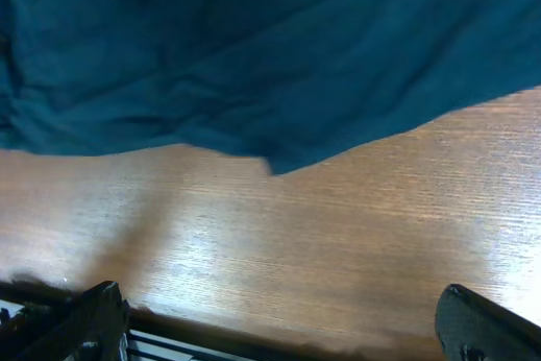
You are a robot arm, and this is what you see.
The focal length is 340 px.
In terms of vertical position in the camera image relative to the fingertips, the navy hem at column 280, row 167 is further up.
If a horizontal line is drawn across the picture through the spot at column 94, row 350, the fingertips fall above it.
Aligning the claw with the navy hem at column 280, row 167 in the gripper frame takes 0.1 centimeters to the left and 3.8 centimeters down.
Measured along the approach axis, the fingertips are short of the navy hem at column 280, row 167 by 18.5 centimeters.
